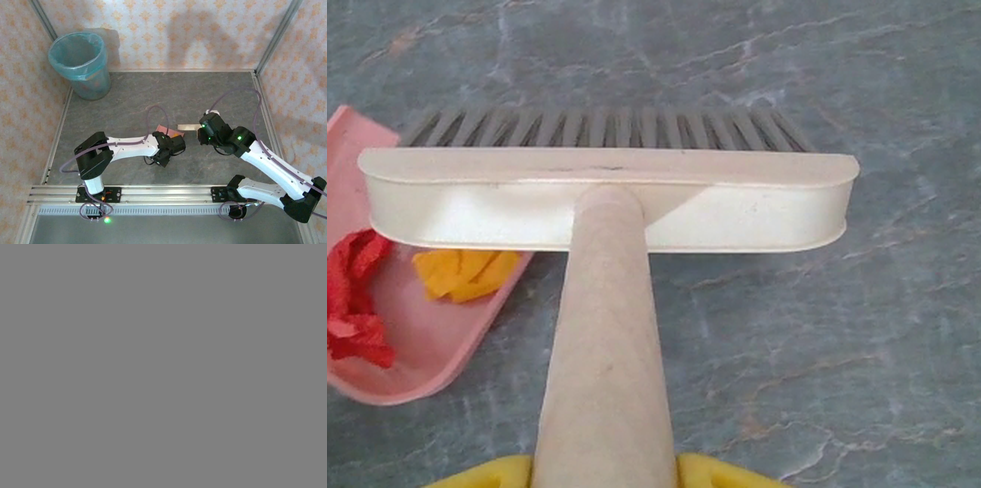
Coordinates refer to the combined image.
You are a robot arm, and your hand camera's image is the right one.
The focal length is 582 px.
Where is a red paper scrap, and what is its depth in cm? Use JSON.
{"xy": [355, 299], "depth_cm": 28.9}
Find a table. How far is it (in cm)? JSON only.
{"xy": [900, 363], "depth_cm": 26.4}
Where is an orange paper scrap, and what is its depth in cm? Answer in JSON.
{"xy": [462, 274], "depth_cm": 28.5}
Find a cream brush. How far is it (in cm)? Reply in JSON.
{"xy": [603, 200], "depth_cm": 15.9}
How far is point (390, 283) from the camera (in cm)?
30.9
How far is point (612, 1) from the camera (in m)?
0.319
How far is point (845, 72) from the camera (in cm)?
29.2
